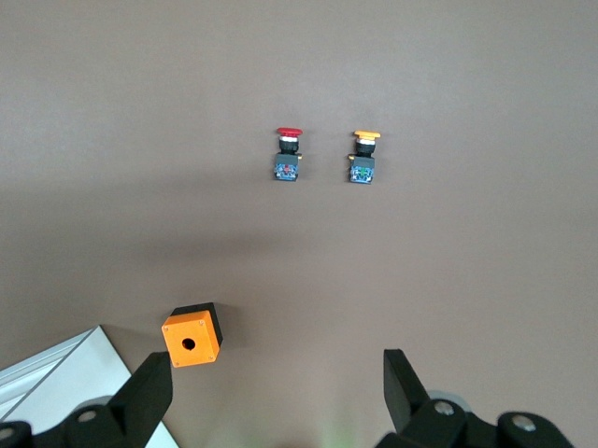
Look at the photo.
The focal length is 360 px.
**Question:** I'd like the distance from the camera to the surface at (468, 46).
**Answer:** around 522 mm

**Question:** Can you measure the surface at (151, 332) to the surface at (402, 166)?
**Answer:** around 519 mm

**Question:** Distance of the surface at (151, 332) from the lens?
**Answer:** around 645 mm

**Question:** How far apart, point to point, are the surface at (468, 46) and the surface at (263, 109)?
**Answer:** around 315 mm

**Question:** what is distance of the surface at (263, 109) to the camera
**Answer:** around 549 mm

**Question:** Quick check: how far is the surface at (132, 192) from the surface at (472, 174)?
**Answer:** around 545 mm

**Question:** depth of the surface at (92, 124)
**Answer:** around 556 mm

